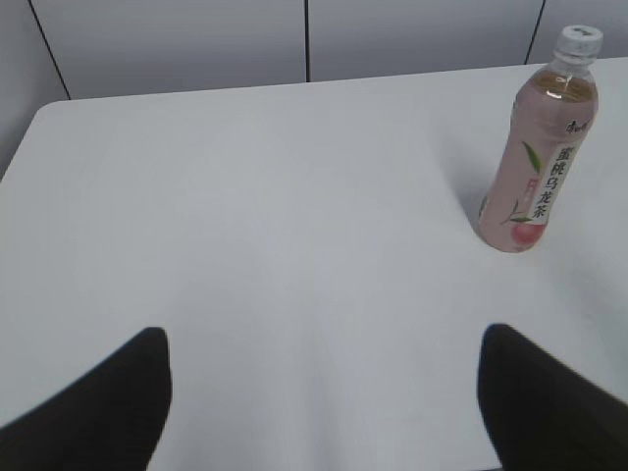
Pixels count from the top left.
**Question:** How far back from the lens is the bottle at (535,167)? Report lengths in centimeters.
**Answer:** The depth of the bottle at (535,167) is 39.8 cm.

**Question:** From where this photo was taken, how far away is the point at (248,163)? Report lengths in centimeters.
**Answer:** Measured from the camera, the point at (248,163) is 55.3 cm away.

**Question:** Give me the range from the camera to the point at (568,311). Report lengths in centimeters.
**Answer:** The point at (568,311) has a depth from the camera of 40.4 cm.

